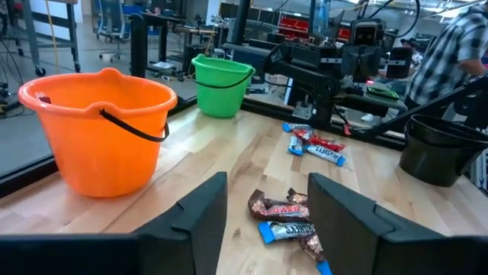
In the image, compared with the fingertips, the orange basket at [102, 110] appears higher.
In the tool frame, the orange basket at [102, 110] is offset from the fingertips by 5.9 inches to the left, 0.0 inches up and 5.3 inches forward.
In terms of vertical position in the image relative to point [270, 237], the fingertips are further up.
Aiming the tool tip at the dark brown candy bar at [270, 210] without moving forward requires 0.9 inches to the right and 5.9 inches down.
